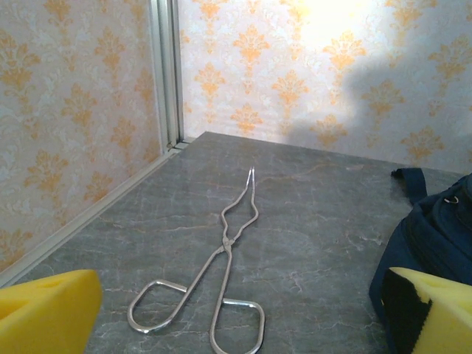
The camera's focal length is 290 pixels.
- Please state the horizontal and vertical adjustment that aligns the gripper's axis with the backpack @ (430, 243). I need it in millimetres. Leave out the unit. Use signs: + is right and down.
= +139, +60
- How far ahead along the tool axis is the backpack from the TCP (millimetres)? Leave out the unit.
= 98
